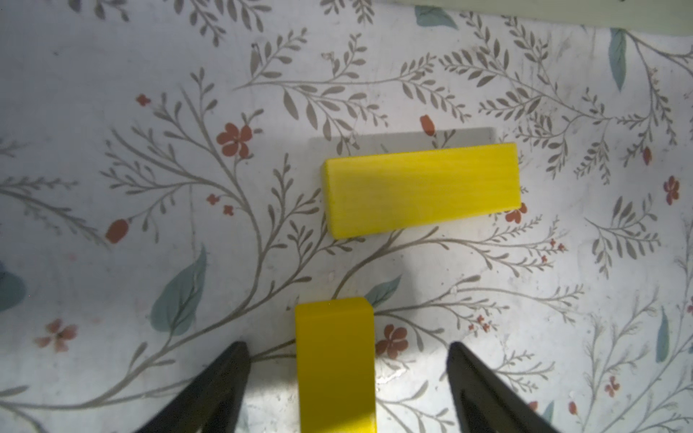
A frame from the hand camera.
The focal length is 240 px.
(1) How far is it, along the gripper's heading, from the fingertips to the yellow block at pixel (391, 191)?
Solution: 1.1in
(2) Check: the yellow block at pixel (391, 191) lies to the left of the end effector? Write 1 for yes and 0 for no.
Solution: 0
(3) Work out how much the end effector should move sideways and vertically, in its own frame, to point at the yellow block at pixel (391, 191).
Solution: right 0.7in, up 2.1in
